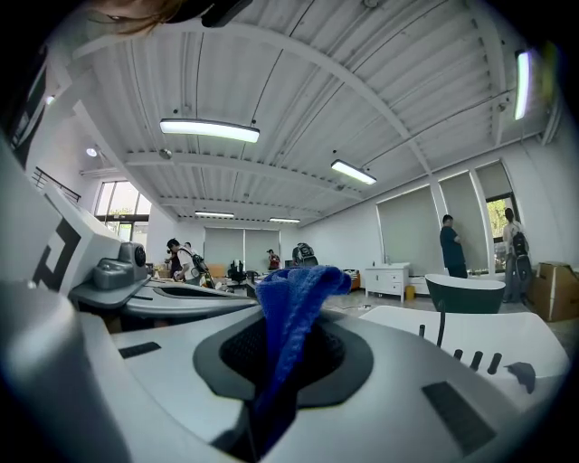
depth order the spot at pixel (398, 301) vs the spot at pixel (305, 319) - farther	The spot at pixel (398, 301).
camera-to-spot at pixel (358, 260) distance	12 ft.
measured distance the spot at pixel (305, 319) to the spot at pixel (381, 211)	14 ft.
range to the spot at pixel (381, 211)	11 ft.
